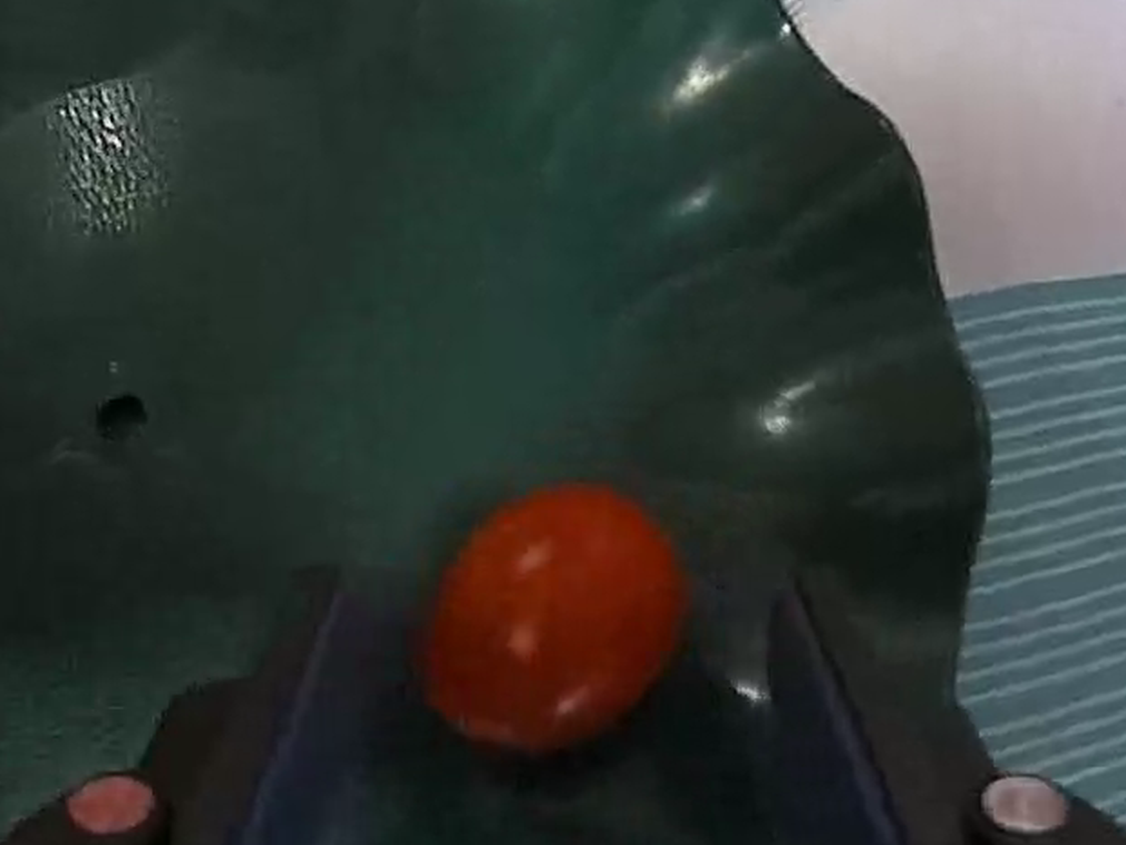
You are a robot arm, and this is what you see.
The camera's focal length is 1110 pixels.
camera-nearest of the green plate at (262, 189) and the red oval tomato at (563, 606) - the red oval tomato
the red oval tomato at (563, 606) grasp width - 2.9cm
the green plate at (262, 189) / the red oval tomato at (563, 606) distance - 8.9cm
